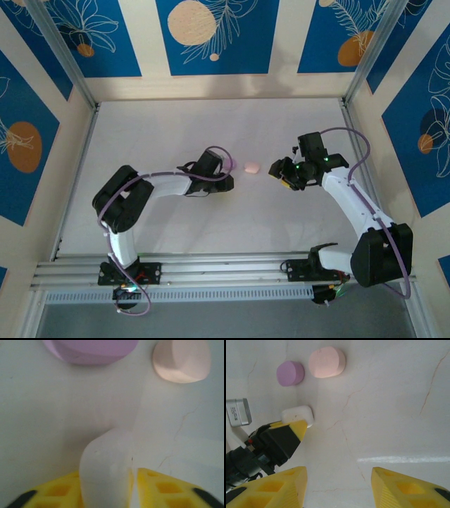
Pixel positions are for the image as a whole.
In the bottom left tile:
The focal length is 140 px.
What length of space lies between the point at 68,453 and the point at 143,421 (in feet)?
0.225

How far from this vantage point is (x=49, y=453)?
0.280 feet

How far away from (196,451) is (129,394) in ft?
0.400

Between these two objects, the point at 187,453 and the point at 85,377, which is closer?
the point at 85,377

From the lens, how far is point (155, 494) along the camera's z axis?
0.056 metres

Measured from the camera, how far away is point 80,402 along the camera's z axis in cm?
9.4

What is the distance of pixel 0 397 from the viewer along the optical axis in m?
0.072

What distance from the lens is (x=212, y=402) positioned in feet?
0.608

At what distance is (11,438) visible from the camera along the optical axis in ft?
0.246

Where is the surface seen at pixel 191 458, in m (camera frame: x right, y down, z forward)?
(0.096, 0.041, 0.165)

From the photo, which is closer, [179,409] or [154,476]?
[154,476]

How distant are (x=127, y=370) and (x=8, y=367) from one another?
79 mm

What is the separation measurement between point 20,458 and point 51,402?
3.7 cm

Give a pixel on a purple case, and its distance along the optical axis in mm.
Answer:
(91, 350), 76 mm

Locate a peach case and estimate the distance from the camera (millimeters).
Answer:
(182, 359), 112 millimeters

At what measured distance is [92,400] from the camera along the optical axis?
0.323 feet

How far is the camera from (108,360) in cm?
8.9

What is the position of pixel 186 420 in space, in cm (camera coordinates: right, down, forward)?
(8.5, -0.4, 15.6)

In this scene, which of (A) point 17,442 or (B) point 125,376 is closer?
(A) point 17,442

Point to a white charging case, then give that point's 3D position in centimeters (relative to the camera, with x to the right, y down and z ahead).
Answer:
(105, 459), at (-0.3, 1.3, 5.1)
